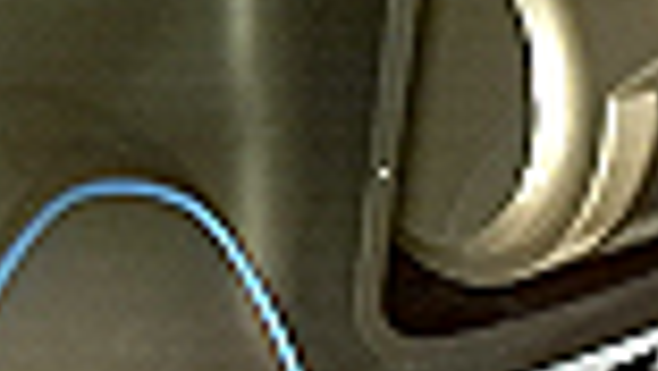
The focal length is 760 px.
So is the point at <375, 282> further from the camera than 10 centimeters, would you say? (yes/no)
yes
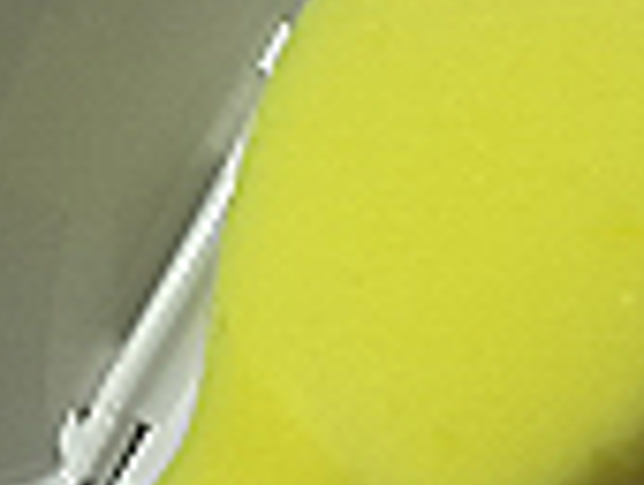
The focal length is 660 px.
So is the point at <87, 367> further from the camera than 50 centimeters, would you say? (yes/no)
no
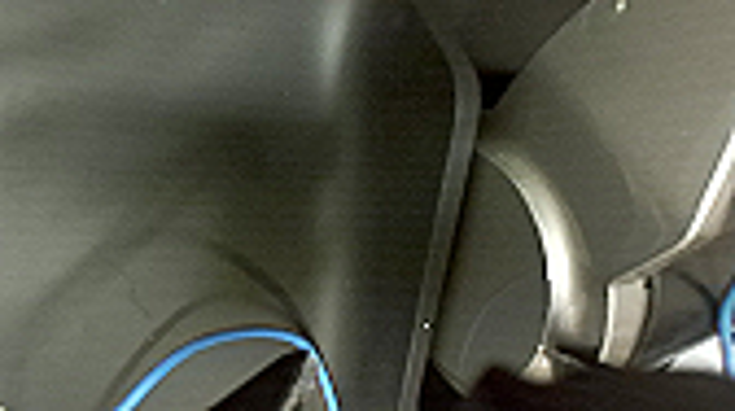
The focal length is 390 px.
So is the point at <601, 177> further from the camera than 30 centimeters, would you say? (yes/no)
no
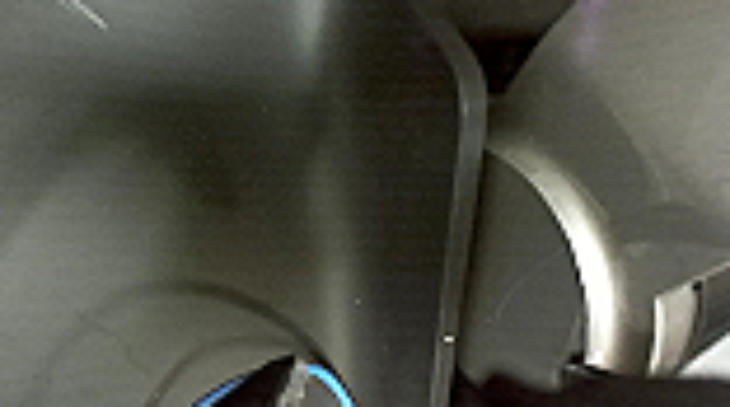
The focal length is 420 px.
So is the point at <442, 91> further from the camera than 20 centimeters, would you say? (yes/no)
no
